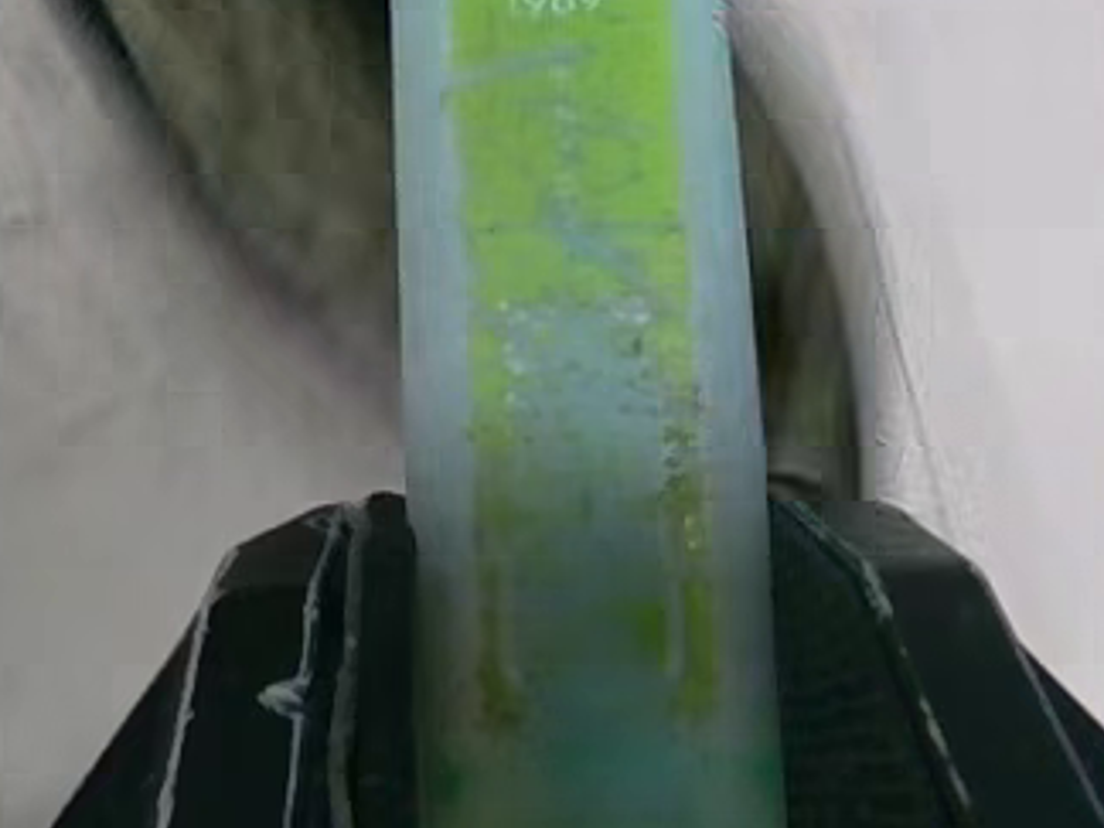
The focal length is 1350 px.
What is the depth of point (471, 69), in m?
0.10
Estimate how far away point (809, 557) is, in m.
0.08
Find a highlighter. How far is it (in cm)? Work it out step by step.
Location: (574, 291)
Endpoints: (410, 517), (764, 497)
Size in pixels = √((764 - 410)² + (517 - 497)²) = 355 px
Real size ≈ 2.3 cm
Distance = focal length × real size / size in pixels = 1350 × 2.3 / 355 = 8.7 cm
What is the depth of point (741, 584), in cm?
8.6
